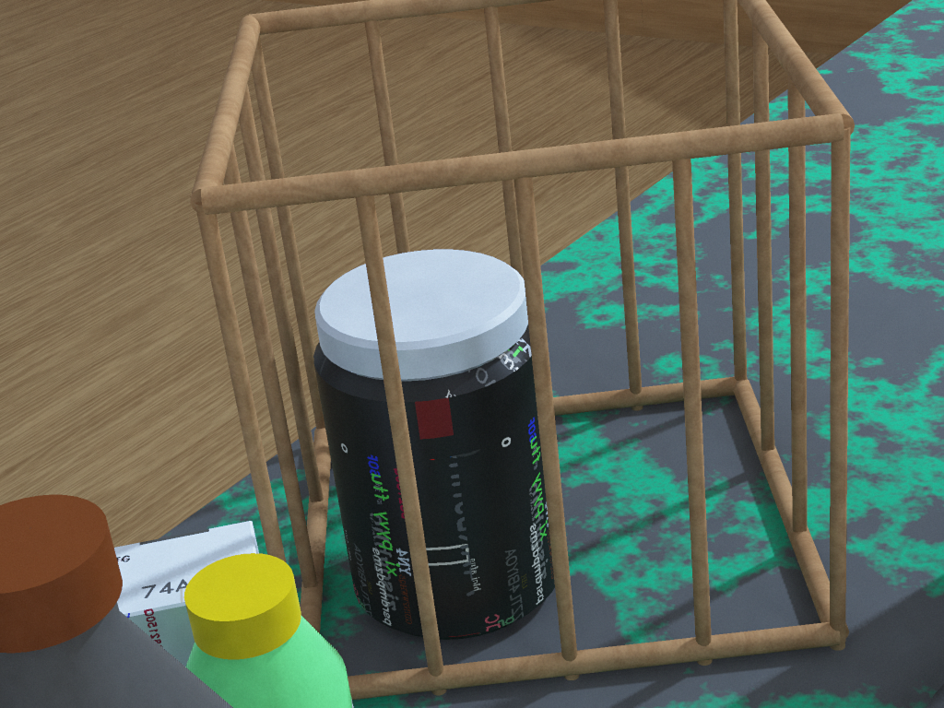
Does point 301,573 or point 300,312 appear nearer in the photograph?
point 301,573

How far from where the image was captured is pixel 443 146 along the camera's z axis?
11.504 ft

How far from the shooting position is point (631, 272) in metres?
0.68

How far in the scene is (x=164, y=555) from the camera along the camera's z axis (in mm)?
489

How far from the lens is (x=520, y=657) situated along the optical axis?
1.821 feet

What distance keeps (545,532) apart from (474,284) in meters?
0.10

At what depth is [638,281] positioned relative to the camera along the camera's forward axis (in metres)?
0.82

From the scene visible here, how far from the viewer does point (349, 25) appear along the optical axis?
4382 mm

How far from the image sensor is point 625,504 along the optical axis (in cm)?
64.6

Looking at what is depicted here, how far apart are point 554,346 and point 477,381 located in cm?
24.3

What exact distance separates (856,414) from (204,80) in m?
3.59

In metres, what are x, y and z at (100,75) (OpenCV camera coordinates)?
(-0.991, -0.745, 4.227)

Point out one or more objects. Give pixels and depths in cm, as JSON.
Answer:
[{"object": "jar", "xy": [450, 441], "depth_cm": 53.4}]

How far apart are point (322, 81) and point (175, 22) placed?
822 millimetres

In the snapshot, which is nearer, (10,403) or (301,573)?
(301,573)

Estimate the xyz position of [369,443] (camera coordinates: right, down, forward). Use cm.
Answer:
(-3.5, 3.1, 54.1)

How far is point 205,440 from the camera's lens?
8.214ft

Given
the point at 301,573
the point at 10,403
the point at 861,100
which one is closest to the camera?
the point at 301,573
